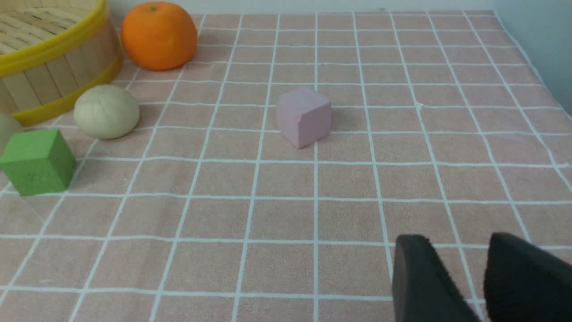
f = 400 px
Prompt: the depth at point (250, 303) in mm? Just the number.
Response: 224

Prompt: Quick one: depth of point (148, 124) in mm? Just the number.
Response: 345

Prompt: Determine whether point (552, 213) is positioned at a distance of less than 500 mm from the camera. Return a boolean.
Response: true

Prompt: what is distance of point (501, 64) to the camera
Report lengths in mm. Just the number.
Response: 411

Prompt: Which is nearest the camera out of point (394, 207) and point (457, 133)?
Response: point (394, 207)

